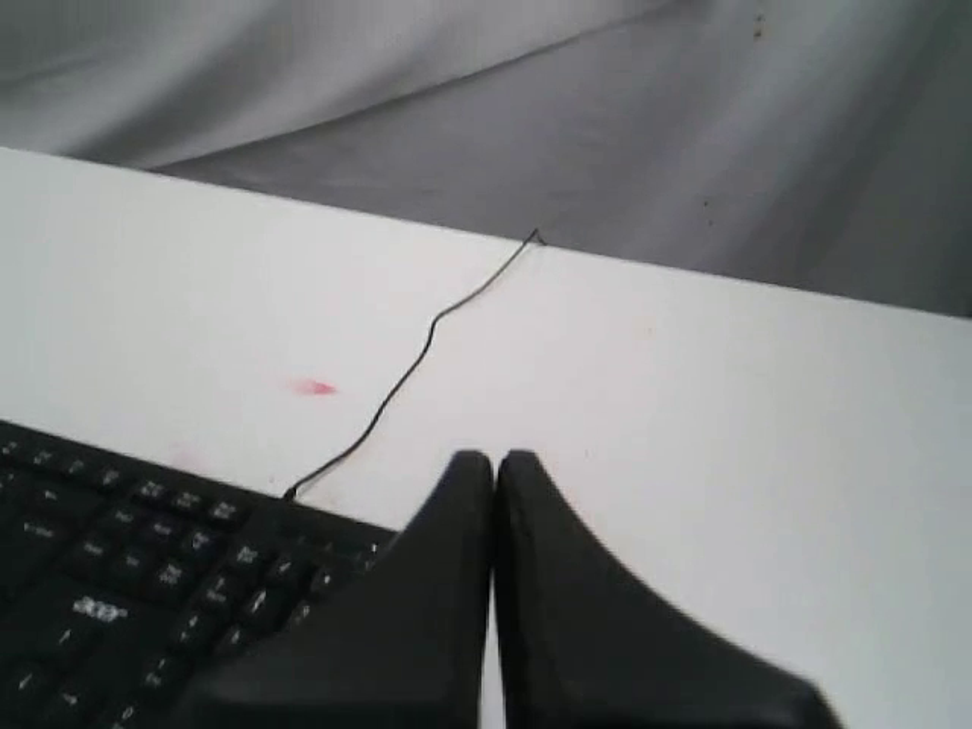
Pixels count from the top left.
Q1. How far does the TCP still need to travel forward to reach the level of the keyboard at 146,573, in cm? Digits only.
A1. 15.4

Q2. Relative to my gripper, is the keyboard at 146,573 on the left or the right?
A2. left

